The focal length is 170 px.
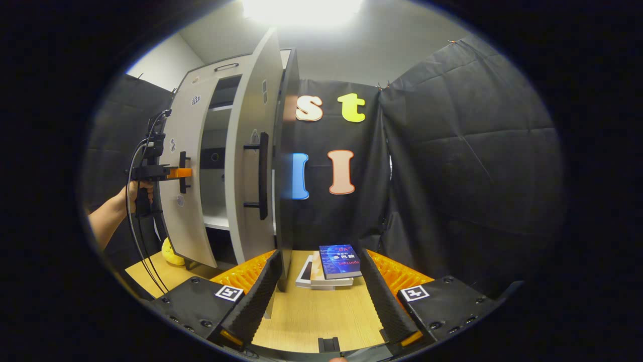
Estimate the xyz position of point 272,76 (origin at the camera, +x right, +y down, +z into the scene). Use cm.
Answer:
(-12.5, -30.3, 29.8)

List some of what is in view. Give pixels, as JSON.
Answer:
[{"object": "wooden table", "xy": [311, 317]}, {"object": "yellow soft toy", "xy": [171, 256]}]

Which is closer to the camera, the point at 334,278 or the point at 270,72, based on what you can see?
the point at 270,72

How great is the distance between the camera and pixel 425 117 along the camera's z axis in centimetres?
60.9

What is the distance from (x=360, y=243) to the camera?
3.597 ft

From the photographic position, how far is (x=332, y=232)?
3.576 feet

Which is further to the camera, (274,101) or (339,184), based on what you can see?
(339,184)

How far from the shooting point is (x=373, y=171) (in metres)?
1.061

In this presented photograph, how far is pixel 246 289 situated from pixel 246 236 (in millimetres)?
178

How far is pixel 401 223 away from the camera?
91.8cm

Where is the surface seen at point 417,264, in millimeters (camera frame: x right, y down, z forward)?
(539, 517, 702)

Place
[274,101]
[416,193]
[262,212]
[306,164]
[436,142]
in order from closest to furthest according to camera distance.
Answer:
1. [262,212]
2. [274,101]
3. [436,142]
4. [416,193]
5. [306,164]

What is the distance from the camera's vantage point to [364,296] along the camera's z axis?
49.5 centimetres

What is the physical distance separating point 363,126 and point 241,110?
3.350 ft

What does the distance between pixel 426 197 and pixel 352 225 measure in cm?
56.9

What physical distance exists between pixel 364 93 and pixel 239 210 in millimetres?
1267

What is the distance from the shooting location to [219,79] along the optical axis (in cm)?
38.8

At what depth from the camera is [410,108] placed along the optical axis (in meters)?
0.705
